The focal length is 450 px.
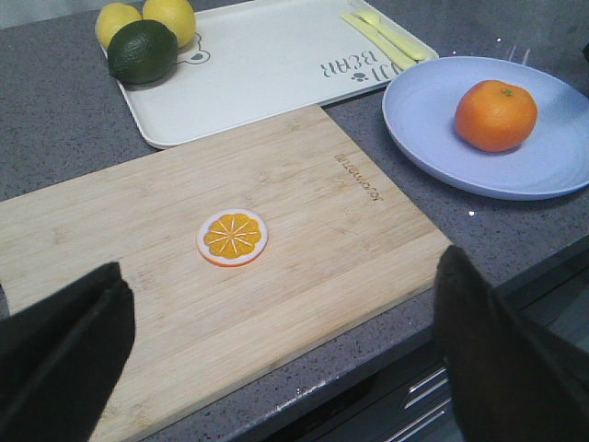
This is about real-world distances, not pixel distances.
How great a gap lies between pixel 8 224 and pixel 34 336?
362 millimetres

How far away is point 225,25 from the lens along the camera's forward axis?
2.115ft

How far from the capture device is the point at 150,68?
511mm

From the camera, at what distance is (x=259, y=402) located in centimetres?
29.5

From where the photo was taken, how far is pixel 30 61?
57.6 cm

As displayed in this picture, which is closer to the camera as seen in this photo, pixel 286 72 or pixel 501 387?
pixel 501 387

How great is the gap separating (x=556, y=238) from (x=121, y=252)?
36.0 cm

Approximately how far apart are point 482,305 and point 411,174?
0.369m

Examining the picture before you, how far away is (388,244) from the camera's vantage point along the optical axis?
368 mm

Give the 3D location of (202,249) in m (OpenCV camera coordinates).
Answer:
(-0.074, 0.038, 0.358)

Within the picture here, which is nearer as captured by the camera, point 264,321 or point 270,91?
point 264,321

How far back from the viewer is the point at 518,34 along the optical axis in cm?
62.6

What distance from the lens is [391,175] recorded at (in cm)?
44.3

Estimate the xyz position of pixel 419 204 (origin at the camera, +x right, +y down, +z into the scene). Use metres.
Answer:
(0.114, 0.004, 0.414)

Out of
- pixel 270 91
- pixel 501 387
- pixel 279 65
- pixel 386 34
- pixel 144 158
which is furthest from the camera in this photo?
pixel 386 34

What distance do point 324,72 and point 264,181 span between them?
0.709ft

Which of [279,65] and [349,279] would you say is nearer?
[349,279]

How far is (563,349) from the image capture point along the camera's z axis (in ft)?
0.237

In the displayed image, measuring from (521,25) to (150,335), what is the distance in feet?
2.084

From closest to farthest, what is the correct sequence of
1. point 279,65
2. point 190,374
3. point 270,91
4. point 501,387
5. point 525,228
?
point 501,387
point 190,374
point 525,228
point 270,91
point 279,65

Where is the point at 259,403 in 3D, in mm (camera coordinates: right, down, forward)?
(-23, 132, 294)

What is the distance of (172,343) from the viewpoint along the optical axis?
12.16 inches
